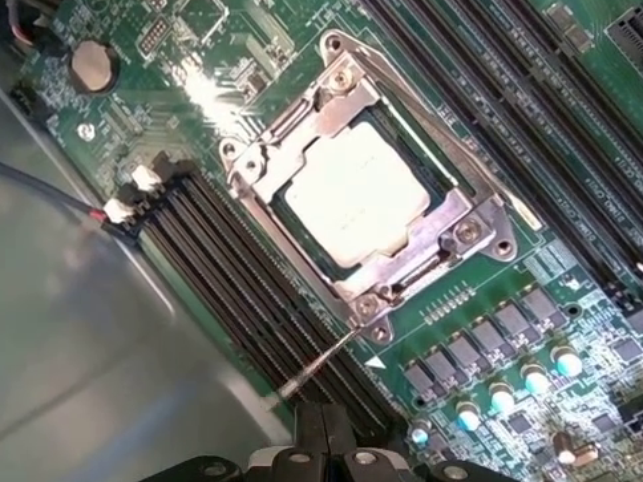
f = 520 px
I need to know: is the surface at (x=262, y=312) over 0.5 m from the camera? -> no
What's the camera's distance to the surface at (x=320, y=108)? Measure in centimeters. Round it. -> ~20 cm
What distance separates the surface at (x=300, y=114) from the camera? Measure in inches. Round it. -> ~8 in
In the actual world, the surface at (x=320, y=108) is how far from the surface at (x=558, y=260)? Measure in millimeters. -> ~100 mm
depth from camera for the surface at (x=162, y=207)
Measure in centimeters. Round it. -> ~22 cm
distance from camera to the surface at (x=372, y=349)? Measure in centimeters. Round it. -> ~21 cm
